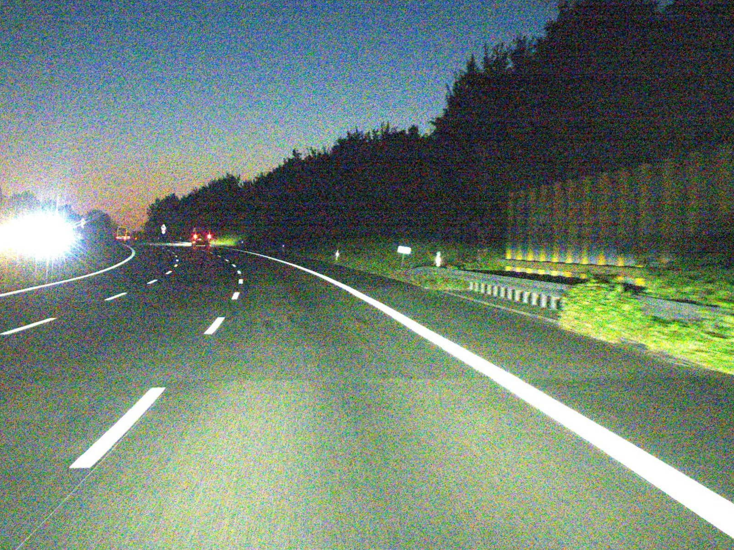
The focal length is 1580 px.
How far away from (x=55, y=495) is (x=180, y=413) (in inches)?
201

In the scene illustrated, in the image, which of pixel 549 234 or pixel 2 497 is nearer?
pixel 2 497

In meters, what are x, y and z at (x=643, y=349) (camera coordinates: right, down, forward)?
(4.20, 1.12, 24.05)

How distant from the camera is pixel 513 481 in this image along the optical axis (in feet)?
34.3

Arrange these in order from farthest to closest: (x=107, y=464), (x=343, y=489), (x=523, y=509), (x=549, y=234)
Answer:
(x=549, y=234) > (x=107, y=464) > (x=343, y=489) > (x=523, y=509)

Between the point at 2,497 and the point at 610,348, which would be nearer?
the point at 2,497

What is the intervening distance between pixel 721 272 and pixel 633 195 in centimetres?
1267

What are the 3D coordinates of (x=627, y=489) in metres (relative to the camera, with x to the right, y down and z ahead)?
(1.66, 1.36, 10.06)

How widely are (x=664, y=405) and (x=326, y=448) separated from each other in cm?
474

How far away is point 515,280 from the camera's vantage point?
4259 cm

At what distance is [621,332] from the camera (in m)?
25.6

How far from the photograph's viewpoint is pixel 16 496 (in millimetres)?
9706

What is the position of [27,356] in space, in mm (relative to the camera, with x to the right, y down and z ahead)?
(-4862, 1162, 22510)

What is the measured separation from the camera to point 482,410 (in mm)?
15024

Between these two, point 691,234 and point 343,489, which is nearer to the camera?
point 343,489

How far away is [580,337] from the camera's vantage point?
87.8ft

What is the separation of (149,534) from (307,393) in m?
8.18

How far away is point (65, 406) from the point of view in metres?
15.1

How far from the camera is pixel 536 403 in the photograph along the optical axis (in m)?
15.7

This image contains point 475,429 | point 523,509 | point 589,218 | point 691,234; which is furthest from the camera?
point 589,218

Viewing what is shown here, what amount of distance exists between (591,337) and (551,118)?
120ft

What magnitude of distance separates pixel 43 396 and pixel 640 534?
9.09 metres

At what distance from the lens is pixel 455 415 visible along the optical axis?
47.3ft
